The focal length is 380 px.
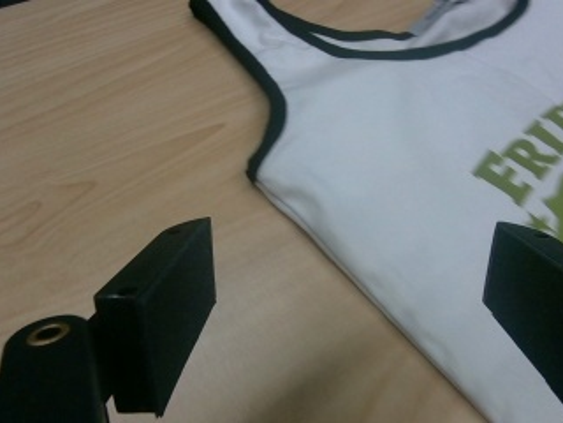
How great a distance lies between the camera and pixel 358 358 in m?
0.144

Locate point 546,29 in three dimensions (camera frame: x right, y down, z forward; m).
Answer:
(0.186, -0.128, 0.251)

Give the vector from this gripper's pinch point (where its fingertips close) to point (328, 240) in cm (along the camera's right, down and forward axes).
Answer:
(0.2, 0.7, 6.1)

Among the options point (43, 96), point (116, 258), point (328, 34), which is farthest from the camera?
point (328, 34)

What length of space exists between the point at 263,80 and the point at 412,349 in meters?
0.170

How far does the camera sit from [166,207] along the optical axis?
0.615 ft

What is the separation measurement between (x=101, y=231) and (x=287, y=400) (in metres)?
0.112

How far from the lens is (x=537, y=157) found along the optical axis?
0.621ft

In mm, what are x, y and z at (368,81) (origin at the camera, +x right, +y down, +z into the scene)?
(51, -76, 219)

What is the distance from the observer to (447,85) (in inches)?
8.37

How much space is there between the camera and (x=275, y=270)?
166 mm

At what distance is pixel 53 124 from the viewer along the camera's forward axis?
0.223 metres

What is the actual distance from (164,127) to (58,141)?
0.183ft

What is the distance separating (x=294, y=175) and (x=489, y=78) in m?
0.143

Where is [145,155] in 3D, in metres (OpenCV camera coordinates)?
(-0.071, -0.029, 0.207)

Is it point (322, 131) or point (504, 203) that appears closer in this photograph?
point (504, 203)

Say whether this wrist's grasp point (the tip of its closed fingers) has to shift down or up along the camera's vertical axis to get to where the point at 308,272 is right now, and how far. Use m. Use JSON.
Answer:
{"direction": "down", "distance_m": 0.020}

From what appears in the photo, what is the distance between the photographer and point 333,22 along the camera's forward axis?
0.271m

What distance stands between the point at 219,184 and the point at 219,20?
138 mm

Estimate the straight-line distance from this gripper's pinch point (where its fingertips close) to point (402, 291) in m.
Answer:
0.059

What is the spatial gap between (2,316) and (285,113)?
0.156 m

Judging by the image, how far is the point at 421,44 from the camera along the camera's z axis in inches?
9.87

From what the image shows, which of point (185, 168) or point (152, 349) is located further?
point (185, 168)

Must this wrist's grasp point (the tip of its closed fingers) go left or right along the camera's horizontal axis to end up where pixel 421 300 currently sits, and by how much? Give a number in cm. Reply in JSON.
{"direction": "right", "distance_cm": 3.8}

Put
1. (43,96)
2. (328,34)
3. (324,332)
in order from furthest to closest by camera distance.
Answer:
(328,34) → (43,96) → (324,332)

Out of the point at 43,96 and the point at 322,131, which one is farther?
the point at 43,96

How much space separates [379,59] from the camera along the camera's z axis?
0.235m
